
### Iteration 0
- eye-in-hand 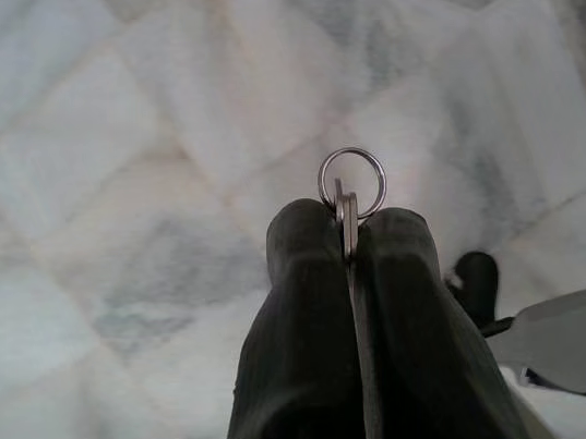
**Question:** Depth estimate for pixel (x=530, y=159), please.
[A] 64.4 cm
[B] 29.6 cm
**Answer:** A

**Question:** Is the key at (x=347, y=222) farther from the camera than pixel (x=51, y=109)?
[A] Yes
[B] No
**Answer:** B

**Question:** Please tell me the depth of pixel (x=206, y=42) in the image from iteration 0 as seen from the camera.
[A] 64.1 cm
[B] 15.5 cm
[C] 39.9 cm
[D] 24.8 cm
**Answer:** A


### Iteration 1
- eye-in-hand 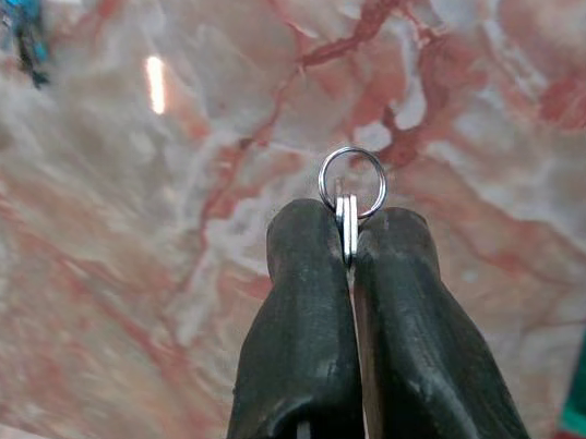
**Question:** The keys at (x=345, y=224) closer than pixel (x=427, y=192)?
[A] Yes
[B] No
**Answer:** A

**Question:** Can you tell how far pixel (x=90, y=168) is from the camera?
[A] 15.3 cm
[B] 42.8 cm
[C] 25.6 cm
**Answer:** B

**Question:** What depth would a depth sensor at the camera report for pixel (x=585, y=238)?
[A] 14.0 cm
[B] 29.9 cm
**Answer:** B


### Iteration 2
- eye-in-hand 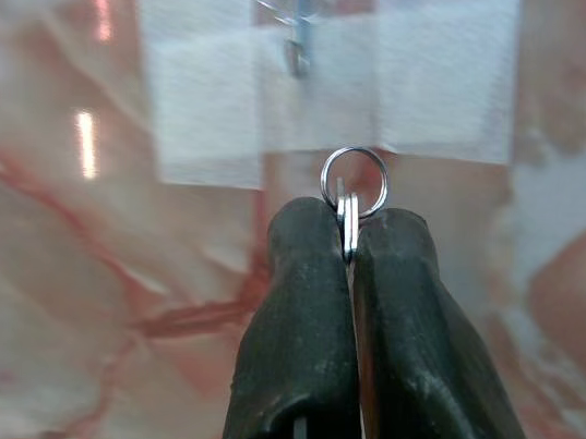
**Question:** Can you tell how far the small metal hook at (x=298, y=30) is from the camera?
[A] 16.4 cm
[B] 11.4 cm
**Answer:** B

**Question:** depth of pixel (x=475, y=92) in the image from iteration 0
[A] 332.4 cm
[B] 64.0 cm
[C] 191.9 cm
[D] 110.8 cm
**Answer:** B

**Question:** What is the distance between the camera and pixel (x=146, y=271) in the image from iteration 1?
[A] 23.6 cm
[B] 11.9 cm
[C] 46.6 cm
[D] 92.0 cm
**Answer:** C


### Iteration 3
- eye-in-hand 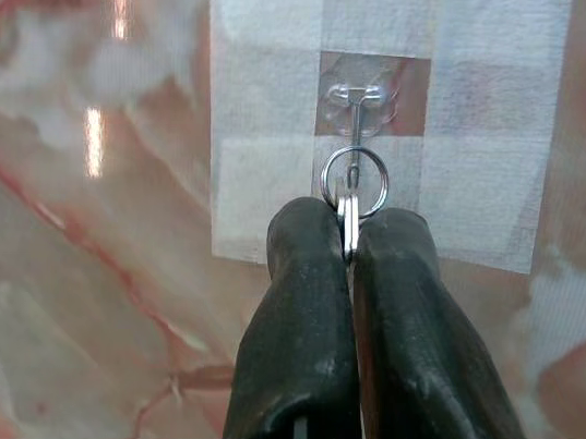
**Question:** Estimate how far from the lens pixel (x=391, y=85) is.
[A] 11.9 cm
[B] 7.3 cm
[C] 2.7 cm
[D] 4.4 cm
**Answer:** A

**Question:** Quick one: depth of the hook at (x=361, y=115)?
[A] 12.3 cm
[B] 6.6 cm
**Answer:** A

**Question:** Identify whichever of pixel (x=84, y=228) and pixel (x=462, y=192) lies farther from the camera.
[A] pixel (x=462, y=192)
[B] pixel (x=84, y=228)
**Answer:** B

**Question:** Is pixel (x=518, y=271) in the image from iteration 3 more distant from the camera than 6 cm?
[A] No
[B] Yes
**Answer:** B

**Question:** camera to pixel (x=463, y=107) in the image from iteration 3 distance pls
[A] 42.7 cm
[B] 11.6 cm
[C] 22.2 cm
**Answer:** B

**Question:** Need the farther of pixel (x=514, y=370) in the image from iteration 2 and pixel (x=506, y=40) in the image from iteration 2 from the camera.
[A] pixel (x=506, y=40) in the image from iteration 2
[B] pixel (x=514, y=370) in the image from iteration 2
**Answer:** B

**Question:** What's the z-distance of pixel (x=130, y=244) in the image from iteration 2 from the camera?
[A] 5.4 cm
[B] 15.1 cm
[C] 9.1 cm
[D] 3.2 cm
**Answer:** B

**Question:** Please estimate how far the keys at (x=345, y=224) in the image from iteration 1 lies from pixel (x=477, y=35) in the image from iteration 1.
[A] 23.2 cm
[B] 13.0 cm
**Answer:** A

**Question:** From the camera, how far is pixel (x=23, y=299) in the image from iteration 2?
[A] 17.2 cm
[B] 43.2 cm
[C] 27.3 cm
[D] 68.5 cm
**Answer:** A

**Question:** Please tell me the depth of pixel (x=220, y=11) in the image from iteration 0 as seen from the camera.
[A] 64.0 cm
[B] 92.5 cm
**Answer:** A

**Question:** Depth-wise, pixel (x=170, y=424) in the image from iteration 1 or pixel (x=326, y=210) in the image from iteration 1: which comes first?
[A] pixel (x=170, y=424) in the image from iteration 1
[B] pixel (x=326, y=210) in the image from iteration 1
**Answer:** B

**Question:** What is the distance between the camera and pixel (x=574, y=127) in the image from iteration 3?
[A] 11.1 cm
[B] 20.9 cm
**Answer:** A

